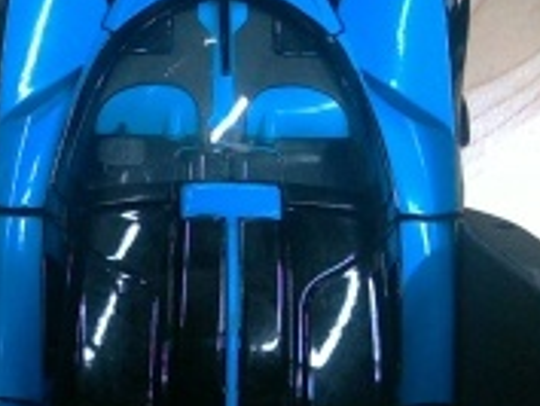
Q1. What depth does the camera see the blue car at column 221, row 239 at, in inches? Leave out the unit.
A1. 3.0

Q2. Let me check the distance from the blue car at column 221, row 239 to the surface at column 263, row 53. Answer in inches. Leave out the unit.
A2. 1.0

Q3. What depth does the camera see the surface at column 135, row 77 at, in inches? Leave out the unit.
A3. 3.3

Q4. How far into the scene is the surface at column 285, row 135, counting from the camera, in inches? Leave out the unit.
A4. 3.3

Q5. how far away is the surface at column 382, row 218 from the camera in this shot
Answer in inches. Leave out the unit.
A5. 3.4

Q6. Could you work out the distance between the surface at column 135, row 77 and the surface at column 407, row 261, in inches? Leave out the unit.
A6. 1.6

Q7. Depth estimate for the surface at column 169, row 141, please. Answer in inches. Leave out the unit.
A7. 3.2

